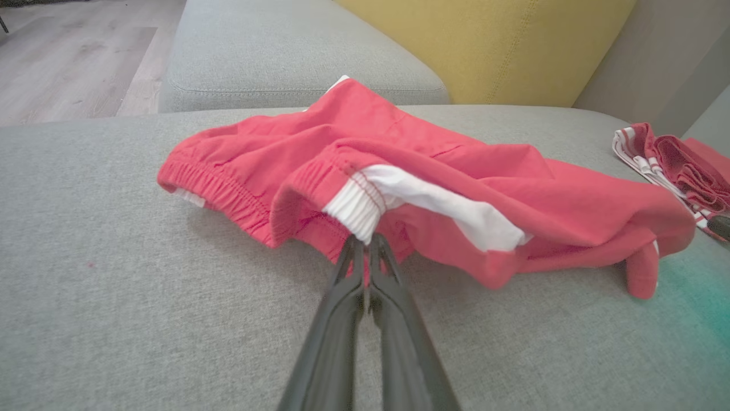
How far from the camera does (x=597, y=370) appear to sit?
15.2cm

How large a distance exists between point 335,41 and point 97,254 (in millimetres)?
584

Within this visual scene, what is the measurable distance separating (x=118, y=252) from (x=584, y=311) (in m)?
0.288

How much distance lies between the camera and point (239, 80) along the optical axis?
17.27 inches

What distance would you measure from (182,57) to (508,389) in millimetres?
630

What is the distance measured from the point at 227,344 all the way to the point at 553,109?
0.598 meters

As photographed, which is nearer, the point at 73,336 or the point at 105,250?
the point at 73,336

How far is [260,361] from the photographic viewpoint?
12.9 centimetres

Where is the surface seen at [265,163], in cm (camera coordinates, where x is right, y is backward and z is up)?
(-5.7, -15.8, 3.1)

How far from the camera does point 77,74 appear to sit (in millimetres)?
1098

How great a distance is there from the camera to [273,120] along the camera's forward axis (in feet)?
0.706

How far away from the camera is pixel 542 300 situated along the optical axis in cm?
17.5

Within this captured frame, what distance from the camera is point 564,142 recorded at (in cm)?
34.5

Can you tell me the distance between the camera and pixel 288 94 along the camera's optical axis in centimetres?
45.9

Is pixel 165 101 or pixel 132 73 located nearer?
pixel 165 101

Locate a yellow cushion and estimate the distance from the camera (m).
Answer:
(484, 45), 0.550 m

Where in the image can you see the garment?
[433, 170]

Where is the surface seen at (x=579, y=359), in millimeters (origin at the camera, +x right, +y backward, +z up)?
(122, -154, -81)

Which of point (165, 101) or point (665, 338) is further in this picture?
point (165, 101)
